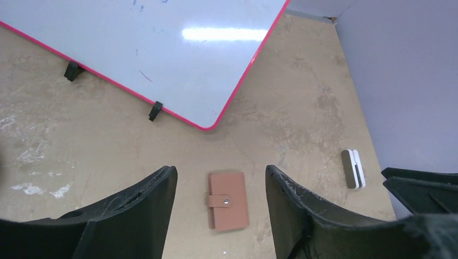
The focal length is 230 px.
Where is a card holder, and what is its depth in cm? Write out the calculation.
Pixel: (226, 199)
Edge pixels: (224, 173), (229, 229)
Apparent size = √((229 - 224)² + (229 - 173)²) = 56 px
Real size ≈ 10.5 cm
Depth = focal length × real size / apparent size = 230 × 10.5 / 56 = 43.1 cm
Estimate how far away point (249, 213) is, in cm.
47.4
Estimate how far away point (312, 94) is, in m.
0.658
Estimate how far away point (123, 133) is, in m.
0.419
